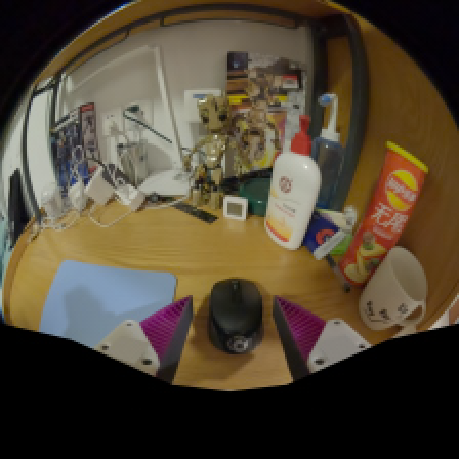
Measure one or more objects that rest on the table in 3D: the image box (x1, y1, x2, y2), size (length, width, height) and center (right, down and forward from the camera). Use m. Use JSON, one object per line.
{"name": "black computer mouse", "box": [209, 279, 262, 354], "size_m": [0.087, 0.054, 0.041], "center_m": [0.007, 0.094, 0.178]}

